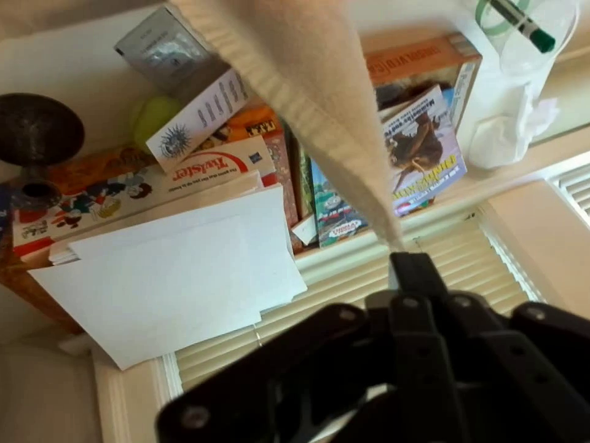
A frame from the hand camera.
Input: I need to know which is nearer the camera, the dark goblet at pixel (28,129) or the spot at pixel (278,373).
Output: spot at pixel (278,373)
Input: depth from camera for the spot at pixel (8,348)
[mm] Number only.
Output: 734
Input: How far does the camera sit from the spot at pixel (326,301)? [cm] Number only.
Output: 72.9
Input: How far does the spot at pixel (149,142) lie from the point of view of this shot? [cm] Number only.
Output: 44.7
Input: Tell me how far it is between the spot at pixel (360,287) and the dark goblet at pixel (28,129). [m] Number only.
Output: 0.500
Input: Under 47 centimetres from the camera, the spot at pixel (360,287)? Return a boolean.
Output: False
